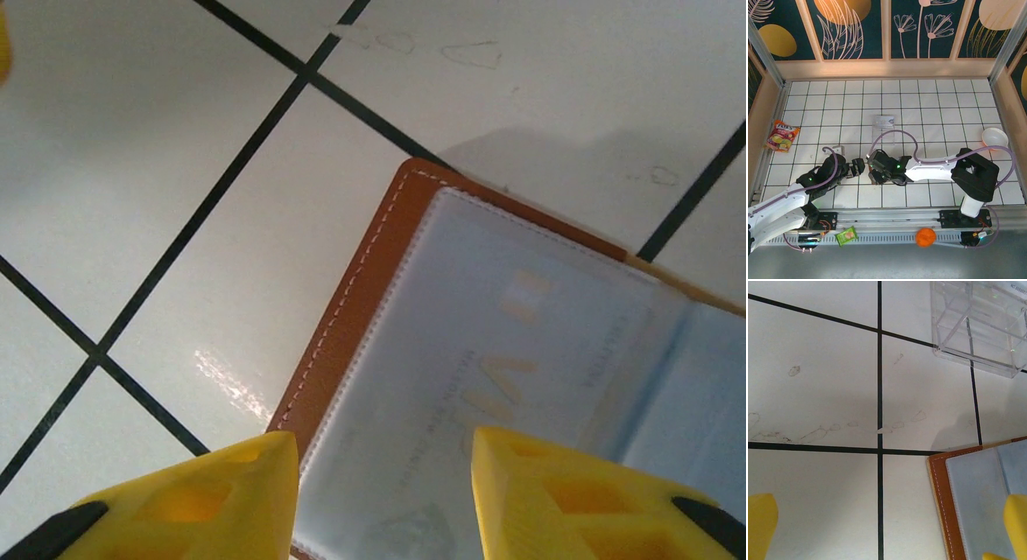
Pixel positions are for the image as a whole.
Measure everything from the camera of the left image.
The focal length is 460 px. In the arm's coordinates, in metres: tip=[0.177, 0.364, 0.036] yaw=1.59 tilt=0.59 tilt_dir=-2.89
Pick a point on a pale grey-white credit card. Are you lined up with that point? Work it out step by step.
Pale grey-white credit card: pixel (513, 375)
Going straight down, the gripper lands at: (394, 435)
Error right in the picture ≈ 0.028 m
Error up in the picture ≈ 0.014 m
Picture right, in the arm's axes = (cos(yaw), sin(yaw)) = (cos(1.59), sin(1.59)) = (-0.019, 1.000)
Picture up, in the arm's axes = (-sin(yaw), cos(yaw)) = (-1.000, -0.019)
Move = error right × picture right + error up × picture up = 0.028 × (-0.019, 1.000) + 0.014 × (-1.000, -0.019) = (-0.015, 0.028) m
Goal = tip + move = (0.177, 0.364) + (-0.015, 0.028) = (0.162, 0.392) m
Length of the move = √((-0.015)² + 0.028²) = 0.032 m
Lined up (within 0.02 m)? 0.032 ≥ 0.02, so no
